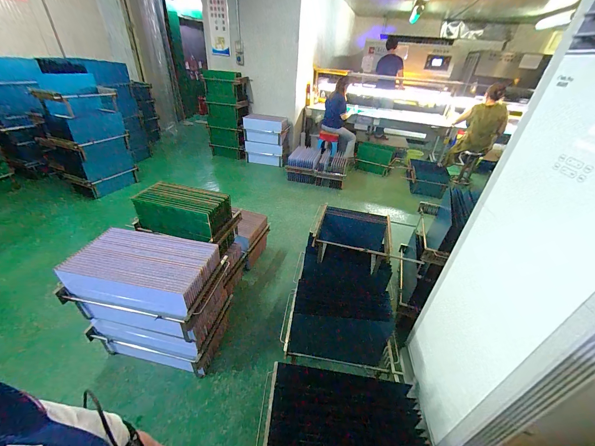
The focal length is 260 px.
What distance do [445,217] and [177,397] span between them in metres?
2.185

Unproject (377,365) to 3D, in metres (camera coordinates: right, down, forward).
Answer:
(0.442, 0.784, 1.404)

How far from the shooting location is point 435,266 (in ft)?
4.979

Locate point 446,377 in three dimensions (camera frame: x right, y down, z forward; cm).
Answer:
(72.9, 75.4, 124.9)

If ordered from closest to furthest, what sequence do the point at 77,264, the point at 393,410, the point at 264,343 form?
the point at 393,410, the point at 77,264, the point at 264,343

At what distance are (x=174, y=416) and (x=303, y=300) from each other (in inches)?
35.71

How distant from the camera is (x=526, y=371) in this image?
2.444ft

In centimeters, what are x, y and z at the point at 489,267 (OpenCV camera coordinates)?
(84.3, 19.3, 112.2)

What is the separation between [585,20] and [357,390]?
4.771ft

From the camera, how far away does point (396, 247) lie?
2360 mm

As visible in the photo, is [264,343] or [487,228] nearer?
[487,228]

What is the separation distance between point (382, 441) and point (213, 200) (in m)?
1.510

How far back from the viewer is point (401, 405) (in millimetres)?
1049

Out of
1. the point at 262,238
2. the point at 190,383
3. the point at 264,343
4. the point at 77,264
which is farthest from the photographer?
the point at 262,238

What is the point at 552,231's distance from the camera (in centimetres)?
86.3

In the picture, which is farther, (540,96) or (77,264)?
(77,264)

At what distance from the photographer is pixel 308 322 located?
1.610 m

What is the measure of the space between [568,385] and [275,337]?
53.77 inches

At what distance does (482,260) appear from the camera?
3.740 feet

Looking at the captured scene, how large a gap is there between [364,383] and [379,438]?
0.189 metres

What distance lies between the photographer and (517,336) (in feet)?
3.430

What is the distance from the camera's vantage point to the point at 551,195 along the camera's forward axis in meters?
0.822

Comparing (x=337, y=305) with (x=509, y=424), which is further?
(x=337, y=305)
